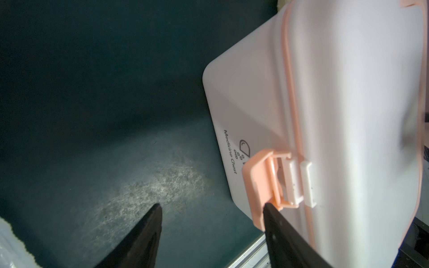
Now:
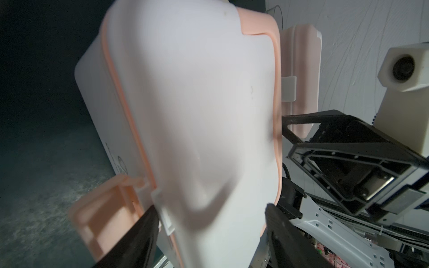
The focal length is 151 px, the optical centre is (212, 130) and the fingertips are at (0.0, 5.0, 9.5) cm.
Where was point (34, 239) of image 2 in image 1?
[132, 220]
